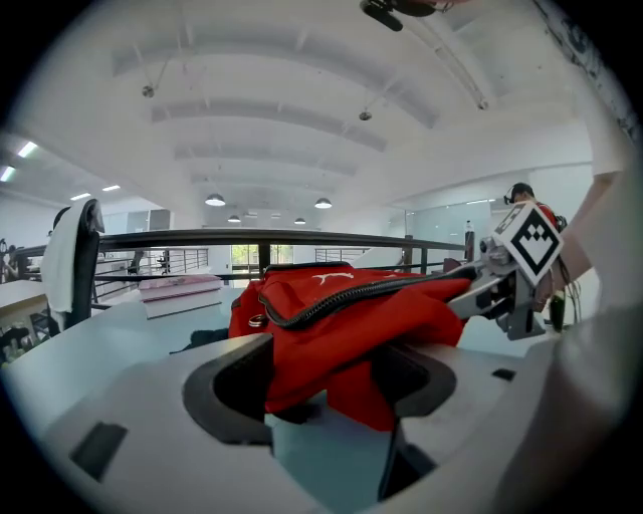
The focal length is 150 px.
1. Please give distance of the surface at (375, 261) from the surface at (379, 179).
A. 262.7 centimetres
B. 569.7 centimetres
A
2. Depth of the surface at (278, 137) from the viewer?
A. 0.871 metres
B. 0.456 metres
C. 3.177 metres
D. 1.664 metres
C
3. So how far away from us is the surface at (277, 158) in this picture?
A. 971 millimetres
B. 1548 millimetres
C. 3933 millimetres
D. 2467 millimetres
C
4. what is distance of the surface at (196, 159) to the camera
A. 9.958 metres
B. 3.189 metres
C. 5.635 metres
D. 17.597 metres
B
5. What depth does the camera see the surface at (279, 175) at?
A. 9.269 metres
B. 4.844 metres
B
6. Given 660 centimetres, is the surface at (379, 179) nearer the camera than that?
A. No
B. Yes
B
